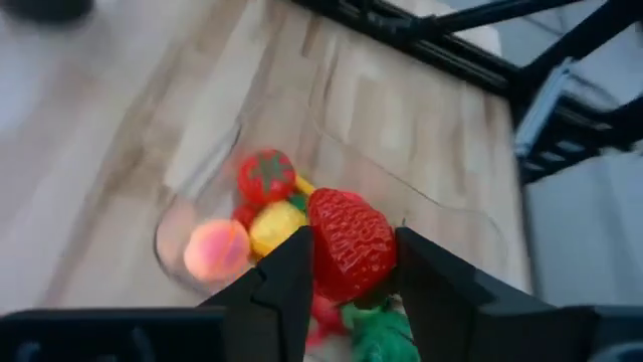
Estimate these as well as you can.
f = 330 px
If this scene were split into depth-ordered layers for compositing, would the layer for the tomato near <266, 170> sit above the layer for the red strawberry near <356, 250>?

no

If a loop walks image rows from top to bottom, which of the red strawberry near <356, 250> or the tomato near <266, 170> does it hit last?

the red strawberry

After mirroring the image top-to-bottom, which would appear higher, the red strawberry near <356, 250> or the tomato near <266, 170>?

the red strawberry

